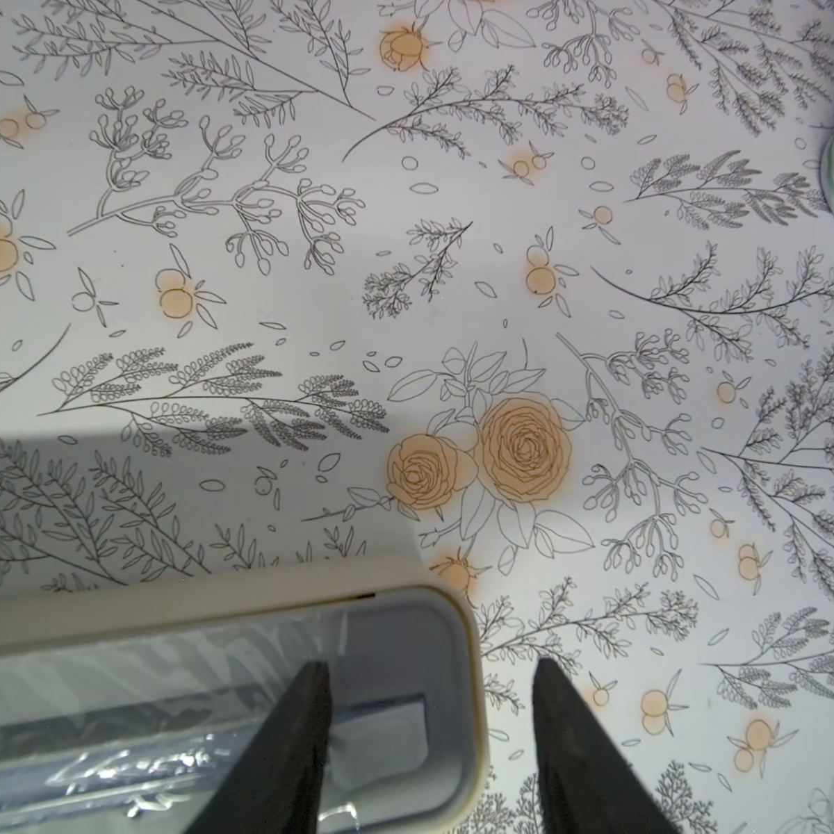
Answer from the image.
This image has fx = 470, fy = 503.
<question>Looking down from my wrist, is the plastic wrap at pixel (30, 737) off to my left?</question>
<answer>Yep</answer>
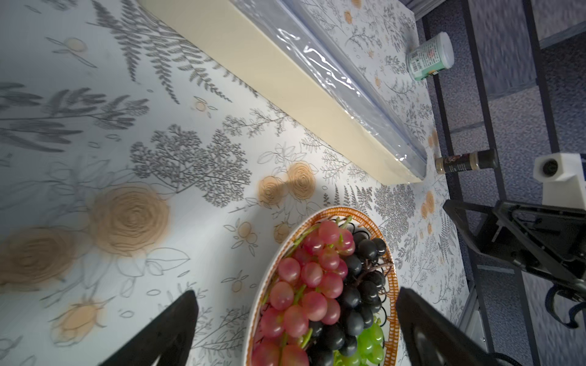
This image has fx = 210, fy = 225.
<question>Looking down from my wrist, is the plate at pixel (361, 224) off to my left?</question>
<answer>Nope</answer>
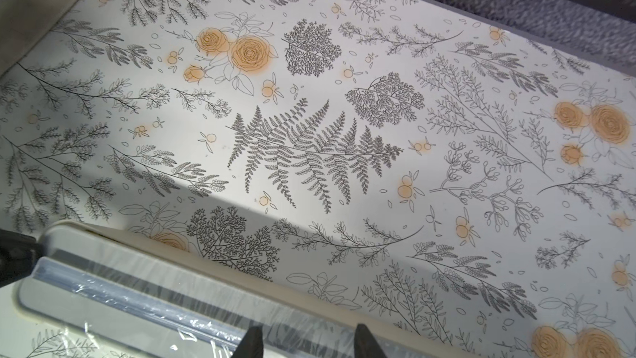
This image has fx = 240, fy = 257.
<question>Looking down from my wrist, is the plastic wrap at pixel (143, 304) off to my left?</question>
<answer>Yep</answer>
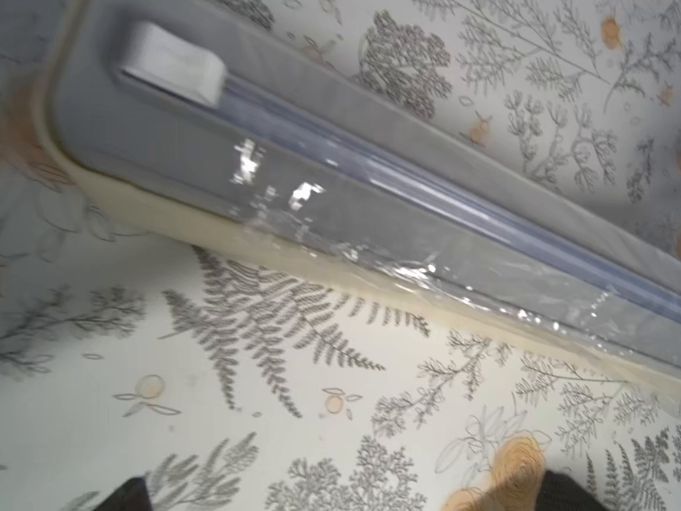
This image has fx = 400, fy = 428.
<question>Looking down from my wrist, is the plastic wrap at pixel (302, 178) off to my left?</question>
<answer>Yep</answer>
